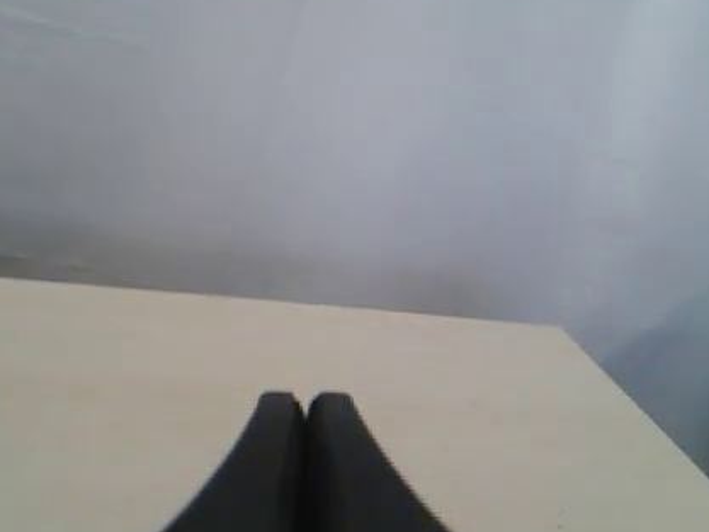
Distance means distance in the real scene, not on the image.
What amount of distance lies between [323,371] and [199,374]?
0.330 feet

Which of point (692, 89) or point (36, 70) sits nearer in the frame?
point (36, 70)

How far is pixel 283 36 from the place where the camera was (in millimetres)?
872

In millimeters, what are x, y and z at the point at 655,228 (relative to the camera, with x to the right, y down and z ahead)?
(370, -47, 1078)

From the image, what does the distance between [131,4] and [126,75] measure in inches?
2.90

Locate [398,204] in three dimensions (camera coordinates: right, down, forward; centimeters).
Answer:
(5.1, -7.2, 98.7)

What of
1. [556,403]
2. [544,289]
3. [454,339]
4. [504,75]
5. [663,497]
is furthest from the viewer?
[544,289]

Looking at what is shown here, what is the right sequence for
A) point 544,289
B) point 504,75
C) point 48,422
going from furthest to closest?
point 544,289, point 504,75, point 48,422

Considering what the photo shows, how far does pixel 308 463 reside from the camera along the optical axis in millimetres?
96

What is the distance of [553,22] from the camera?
3.047ft

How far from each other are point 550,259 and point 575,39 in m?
0.270

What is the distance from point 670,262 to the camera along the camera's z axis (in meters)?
1.104

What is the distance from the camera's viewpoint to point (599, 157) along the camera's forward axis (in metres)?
1.015

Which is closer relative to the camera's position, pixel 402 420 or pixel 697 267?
pixel 402 420

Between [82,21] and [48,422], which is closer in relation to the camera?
[48,422]

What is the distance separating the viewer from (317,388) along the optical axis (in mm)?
626

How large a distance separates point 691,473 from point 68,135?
2.190 feet

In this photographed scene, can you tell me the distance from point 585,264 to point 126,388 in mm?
685

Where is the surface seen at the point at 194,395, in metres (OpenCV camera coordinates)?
(-0.111, 0.090, 0.578)

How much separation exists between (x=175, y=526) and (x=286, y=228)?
0.899 m

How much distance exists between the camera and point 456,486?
0.553 metres

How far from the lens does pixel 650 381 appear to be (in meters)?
1.178

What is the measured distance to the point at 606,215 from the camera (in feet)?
3.461
